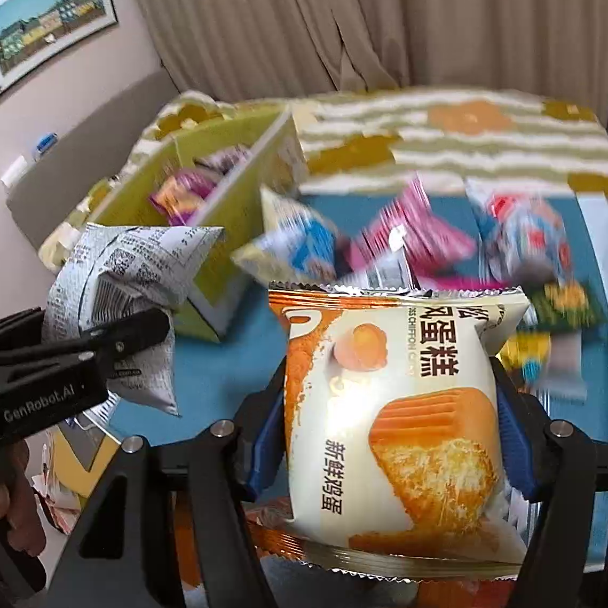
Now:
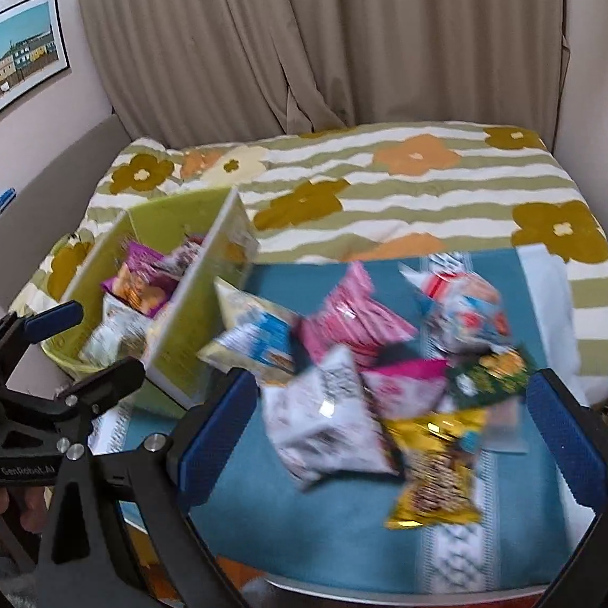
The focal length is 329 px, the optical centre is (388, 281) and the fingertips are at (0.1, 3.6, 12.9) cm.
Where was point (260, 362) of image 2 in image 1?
[300, 271]
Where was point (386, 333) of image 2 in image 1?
[442, 246]
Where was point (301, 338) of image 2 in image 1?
[346, 256]
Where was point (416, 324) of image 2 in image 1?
[476, 243]
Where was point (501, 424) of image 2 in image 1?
[562, 361]
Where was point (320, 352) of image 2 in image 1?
[367, 265]
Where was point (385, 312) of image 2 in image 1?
[442, 225]
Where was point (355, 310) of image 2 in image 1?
[410, 221]
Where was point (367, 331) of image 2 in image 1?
[422, 243]
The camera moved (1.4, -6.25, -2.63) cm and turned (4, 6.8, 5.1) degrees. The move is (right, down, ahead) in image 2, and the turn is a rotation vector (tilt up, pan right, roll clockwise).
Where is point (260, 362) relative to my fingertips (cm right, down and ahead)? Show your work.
Match in image 1: (300, 271)
Lens distortion: too large to triangulate
Depth by eye ≈ 30.5 cm
Right of the camera ≈ -12.8 cm
Down from the camera ≈ 8.1 cm
From the fingertips = (right, down, depth) - fingertips = (-12.8, 8.1, 30.5) - (0.1, 3.6, 12.9) = (-12.9, 4.5, 17.6) cm
Between the fingers? no
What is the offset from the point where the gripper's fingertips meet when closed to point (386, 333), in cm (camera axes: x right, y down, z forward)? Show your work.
Match in image 1: (442, 246)
Lens distortion: small
Without the rotation = (442, 246) rotated by (-4, -6.8, -5.1) degrees = (400, 267)
Parallax in y = 267 - 333 = -66 px
Pixels from centre = 267 - 281 = -14 px
Depth = (focal length · move down - pixels from centre · move ahead) / parallax = (329 · (-6.25) - (-14) · (-2.63)) / (-66) = (-2056.25 - 36.82) / (-66) = -2093.07 / (-66) = 31.7 cm
Right of the camera = (x - centre x) · depth / focal length = (386 - 388) · 31.7 / 329 = -0.2 cm
Down from the camera = (y - centre y) · depth / focal length = (333 - 281) · 31.7 / 329 = 5.0 cm
From the fingertips = (right, down, depth) - fingertips = (-0.2, 5.0, 31.7) - (0.1, 3.6, 12.9) = (-0.3, 1.4, 18.8) cm
Between the fingers? no
